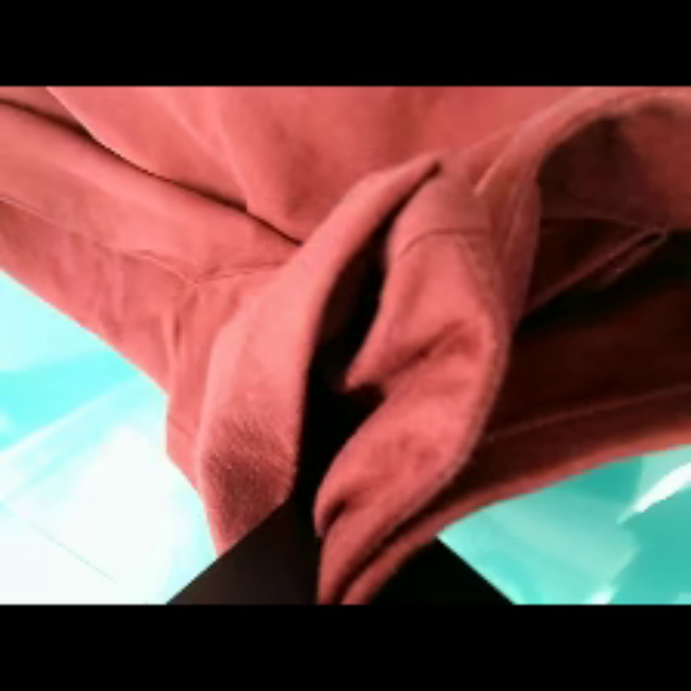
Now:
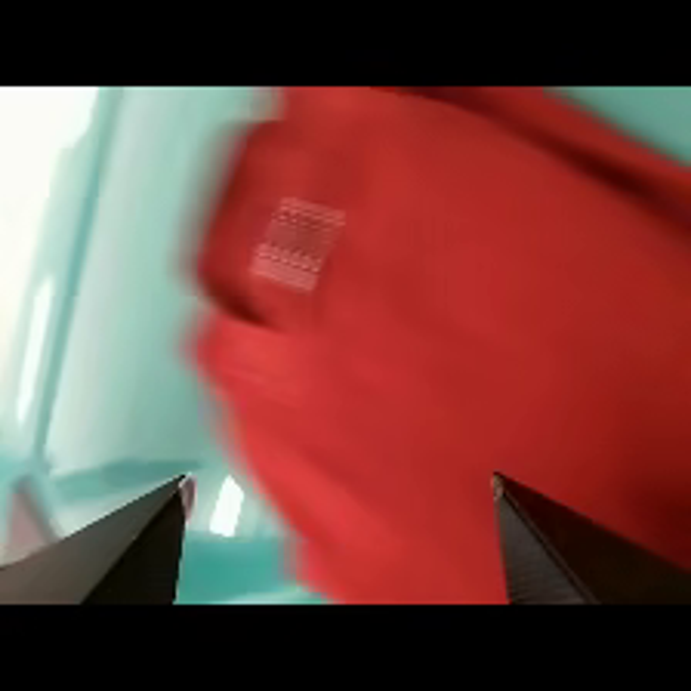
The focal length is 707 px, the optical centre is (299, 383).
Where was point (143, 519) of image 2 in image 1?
on the gripper
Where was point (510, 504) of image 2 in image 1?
on the gripper
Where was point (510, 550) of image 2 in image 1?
on the gripper
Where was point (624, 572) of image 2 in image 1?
on the gripper
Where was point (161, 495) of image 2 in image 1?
on the gripper
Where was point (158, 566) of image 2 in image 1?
on the gripper
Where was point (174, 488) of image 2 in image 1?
on the gripper
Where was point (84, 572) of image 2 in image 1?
on the gripper
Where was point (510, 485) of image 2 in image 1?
on the gripper
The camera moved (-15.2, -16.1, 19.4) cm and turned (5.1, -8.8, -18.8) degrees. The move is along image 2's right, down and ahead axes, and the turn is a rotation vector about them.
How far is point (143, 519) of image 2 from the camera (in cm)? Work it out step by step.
Same point in image 1: it moves with the camera, so can't triangulate
Depth by eye ≈ 16.6 cm
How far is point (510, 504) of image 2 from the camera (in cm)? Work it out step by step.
Same point in image 1: it moves with the camera, so can't triangulate
Depth by eye ≈ 17.4 cm
